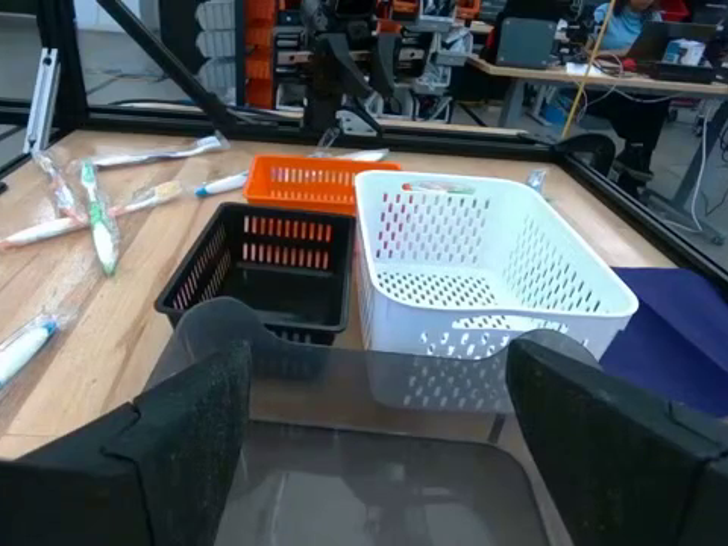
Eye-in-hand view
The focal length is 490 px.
<question>Relative to the TCP, is the toothbrush near (12,355) off to the right? (Y/N)</question>
<answer>N.</answer>
<question>Along the tool's pointing axis, how far past the tip is the toothbrush near (12,355)? Give it in inches. No need to be exact.</question>
<answer>7 inches along the approach axis.</answer>
